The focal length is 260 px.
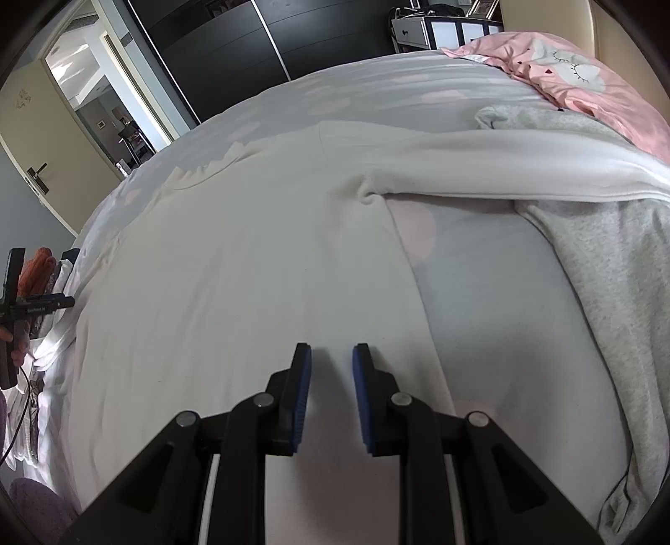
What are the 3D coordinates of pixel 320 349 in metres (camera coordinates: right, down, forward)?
(-0.006, 0.034, 0.134)

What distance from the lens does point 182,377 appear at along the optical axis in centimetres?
15.0

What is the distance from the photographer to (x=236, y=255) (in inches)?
7.69

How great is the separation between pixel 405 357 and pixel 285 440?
0.239 ft

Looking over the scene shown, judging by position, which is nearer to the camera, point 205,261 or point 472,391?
point 472,391

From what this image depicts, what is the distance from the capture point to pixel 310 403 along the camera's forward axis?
12.0 centimetres

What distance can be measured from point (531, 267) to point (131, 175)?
44.41 inches

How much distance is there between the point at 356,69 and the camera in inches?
19.02

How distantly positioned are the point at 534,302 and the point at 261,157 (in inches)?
12.60

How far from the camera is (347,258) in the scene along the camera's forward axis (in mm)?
160

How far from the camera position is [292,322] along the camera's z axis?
14.8 cm

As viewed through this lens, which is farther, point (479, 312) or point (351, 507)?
point (479, 312)

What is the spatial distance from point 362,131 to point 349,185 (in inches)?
4.59

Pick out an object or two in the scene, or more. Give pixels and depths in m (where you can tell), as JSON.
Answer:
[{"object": "bed", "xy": [502, 293], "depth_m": 0.121}, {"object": "white garment", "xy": [235, 273], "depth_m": 0.185}, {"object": "duvet", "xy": [577, 79]}]

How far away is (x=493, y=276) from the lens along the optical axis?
128 mm

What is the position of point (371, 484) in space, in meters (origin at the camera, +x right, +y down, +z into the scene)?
(0.018, 0.090, 0.091)

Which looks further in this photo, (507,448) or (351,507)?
(351,507)

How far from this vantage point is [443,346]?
0.389 ft
